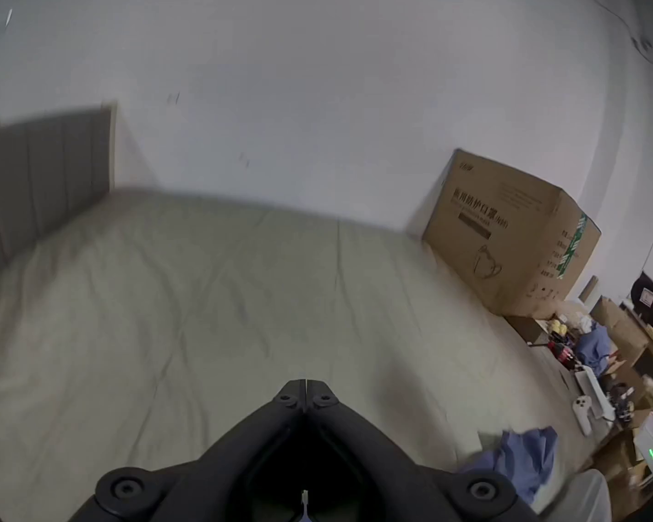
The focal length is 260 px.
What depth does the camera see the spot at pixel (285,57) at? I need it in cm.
77.3

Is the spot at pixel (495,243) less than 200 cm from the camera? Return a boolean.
true

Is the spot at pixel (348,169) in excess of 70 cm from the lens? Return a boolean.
true

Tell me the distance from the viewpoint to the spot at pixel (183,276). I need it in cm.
50.3

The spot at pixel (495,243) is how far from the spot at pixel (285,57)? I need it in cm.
103.9

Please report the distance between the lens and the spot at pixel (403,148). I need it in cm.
105.1

